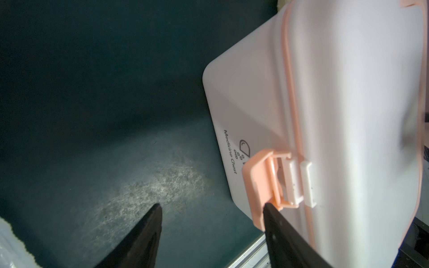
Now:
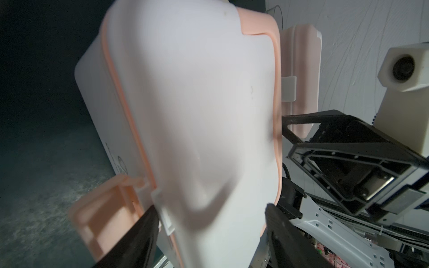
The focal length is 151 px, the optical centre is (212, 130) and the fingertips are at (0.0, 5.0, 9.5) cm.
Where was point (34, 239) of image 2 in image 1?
[132, 220]
